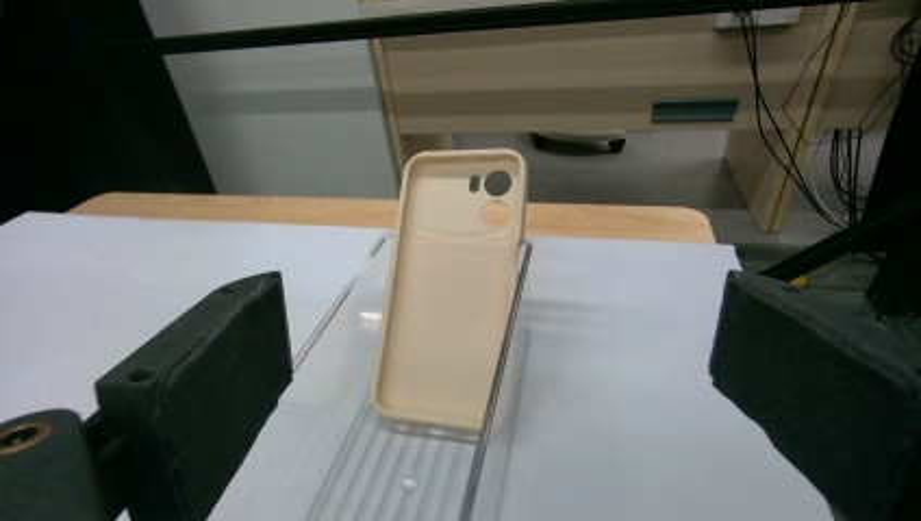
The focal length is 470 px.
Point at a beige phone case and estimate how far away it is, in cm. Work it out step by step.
Location: (459, 222)
Edge pixels: (432, 422), (471, 151)
Size in the image = √((471 − 432)² + (422 − 151)²) = 274 px
Real size ≈ 16.7 cm
Distance = focal length × real size ÷ size in the image = 470 × 16.7 ÷ 274 = 28.6 cm
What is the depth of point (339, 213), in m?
0.543
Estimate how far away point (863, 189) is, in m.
1.319
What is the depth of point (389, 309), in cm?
28.7
